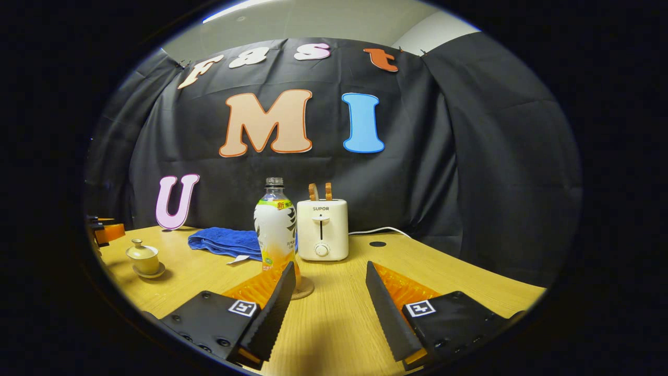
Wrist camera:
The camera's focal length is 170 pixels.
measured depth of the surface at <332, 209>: 37.3 cm
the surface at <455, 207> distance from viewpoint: 54.7 cm
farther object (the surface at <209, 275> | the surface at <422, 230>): the surface at <422, 230>
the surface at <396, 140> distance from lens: 60.8 cm
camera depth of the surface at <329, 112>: 57.5 cm
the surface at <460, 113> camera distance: 47.6 cm
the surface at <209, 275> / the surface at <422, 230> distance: 74.1 cm
